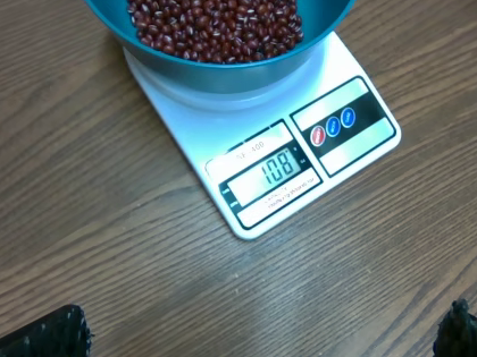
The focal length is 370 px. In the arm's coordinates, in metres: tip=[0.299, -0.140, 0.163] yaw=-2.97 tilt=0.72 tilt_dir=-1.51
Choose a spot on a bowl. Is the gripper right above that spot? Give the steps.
Bowl: at (223, 75)
Where the gripper would land: (245, 305)
Error right in the image ≈ -0.017 m
Error up in the image ≈ 0.124 m
Image right, in the arm's axes = (cos(yaw), sin(yaw)) = (cos(-2.97), sin(-2.97)) = (-0.985, -0.171)
Image up, in the arm's axes = (-sin(yaw), cos(yaw)) = (0.171, -0.985)
Move = error right * image right + error up * image up = -0.017 * (-0.985, -0.171) + 0.124 * (0.171, -0.985) = (0.038, -0.119) m
New position = tip + move = (0.299, -0.140) + (0.038, -0.119) = (0.337, -0.259) m
Length of the move = sqrt(0.038^2 + (-0.119)^2) = 0.125 m
Lined up (within 0.02 m)? 0.125 >= 0.02, so no
